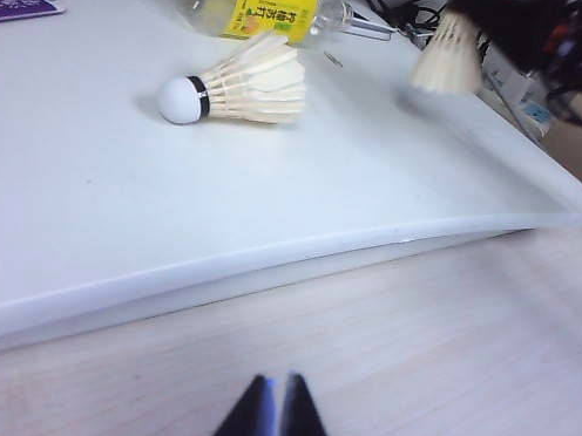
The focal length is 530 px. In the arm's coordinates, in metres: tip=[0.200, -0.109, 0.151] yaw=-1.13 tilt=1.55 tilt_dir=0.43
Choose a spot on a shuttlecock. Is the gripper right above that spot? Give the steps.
Shuttlecock: pixel (255, 84)
Spot straight below the gripper: below the image
Gap right in the image: about -0.025 m
Gap up in the image: about 0.249 m
Image right, in the arm's axes = (cos(yaw), sin(yaw)) = (cos(-1.13), sin(-1.13)) = (0.427, -0.904)
Image up, in the arm's axes = (-sin(yaw), cos(yaw)) = (0.904, 0.427)
Move = gap right * image right + gap up * image up = -0.025 * (0.427, -0.904) + 0.249 * (0.904, 0.427) = (0.214, 0.129) m
Goal = tip + move = (0.200, -0.109) + (0.214, 0.129) = (0.414, 0.020) m
Length of the move = sqrt(0.214^2 + 0.129^2) = 0.250 m
Lined up (within 0.02 m)? 0.250 >= 0.02, so no
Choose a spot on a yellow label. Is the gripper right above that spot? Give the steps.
Yellow label: pixel (275, 0)
Spot straight below the gripper: below the image
Gap right in the image: about -0.035 m
Gap up in the image: about 0.401 m
Image right, in the arm's axes = (cos(yaw), sin(yaw)) = (cos(-1.13), sin(-1.13)) = (0.427, -0.904)
Image up, in the arm's axes = (-sin(yaw), cos(yaw)) = (0.904, 0.427)
Move = gap right * image right + gap up * image up = -0.035 * (0.427, -0.904) + 0.401 * (0.904, 0.427) = (0.348, 0.203) m
Goal = tip + move = (0.200, -0.109) + (0.348, 0.203) = (0.548, 0.094) m
Length of the move = sqrt(0.348^2 + 0.203^2) = 0.403 m
Lined up (within 0.02 m)? 0.403 >= 0.02, so no
